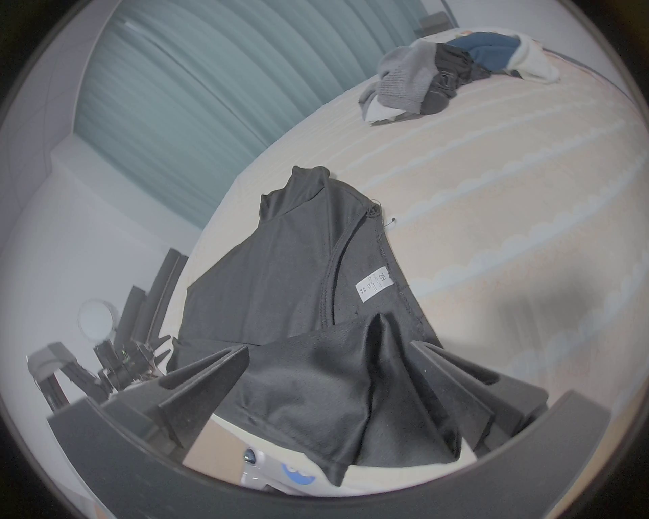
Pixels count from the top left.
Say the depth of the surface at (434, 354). about 2.7 inches
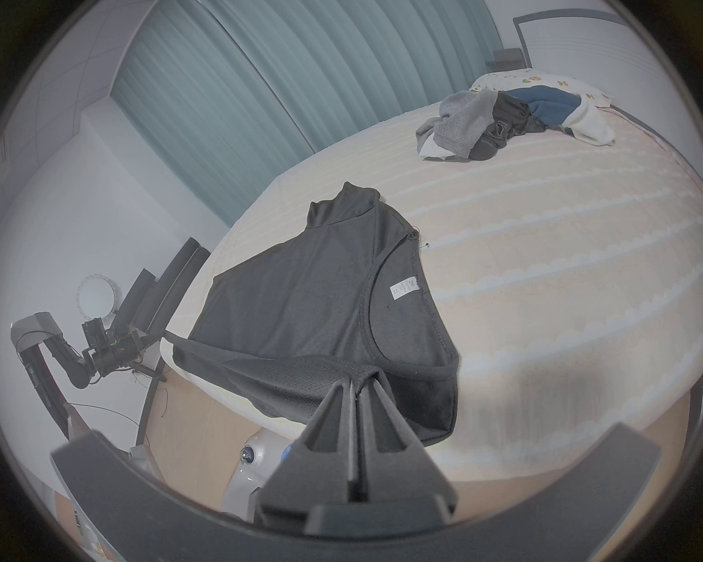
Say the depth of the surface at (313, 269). about 12.5 inches
